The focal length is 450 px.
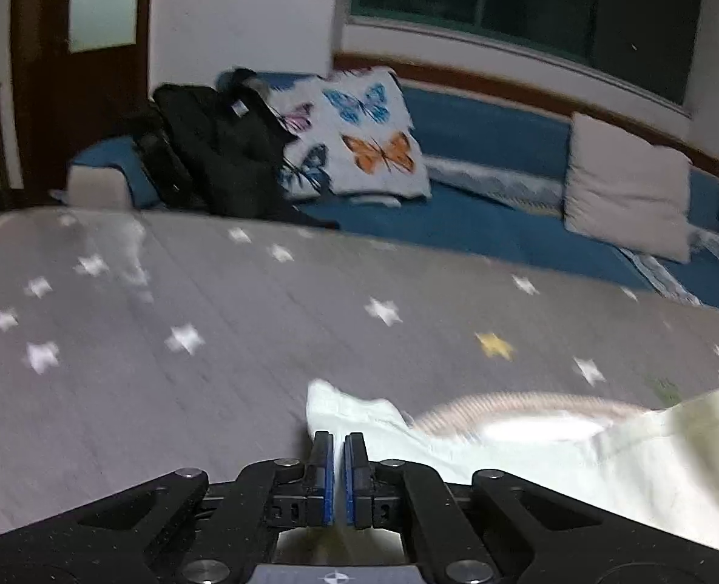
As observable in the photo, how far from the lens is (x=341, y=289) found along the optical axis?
13.52 inches

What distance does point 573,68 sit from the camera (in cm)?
198.1

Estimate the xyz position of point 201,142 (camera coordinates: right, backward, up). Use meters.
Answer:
(-0.438, -1.178, 0.431)

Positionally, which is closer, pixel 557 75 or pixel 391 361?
pixel 391 361

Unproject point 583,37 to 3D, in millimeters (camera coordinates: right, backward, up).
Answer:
(1258, -2016, 1448)

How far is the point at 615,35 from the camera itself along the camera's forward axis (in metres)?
1.98

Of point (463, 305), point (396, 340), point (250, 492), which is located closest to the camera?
point (250, 492)

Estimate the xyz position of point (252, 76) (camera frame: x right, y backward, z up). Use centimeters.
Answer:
(-37.4, -147.5, 78.6)

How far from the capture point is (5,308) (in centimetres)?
27.2

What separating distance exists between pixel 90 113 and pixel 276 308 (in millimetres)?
2223

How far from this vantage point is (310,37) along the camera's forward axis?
1.58 metres

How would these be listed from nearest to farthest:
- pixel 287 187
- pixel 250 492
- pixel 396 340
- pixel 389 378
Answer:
1. pixel 250 492
2. pixel 389 378
3. pixel 396 340
4. pixel 287 187

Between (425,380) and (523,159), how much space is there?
157.2 centimetres

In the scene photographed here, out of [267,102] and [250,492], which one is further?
[267,102]

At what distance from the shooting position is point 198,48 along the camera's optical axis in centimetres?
159.6

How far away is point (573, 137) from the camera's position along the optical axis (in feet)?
4.93

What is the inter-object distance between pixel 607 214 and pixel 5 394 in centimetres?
174.3

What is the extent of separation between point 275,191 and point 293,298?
958mm

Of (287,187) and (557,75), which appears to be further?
(557,75)

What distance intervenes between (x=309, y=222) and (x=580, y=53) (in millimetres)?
2011

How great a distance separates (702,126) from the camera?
75.06 inches

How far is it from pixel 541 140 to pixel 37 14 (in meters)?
2.46

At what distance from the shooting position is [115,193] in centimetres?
104.2
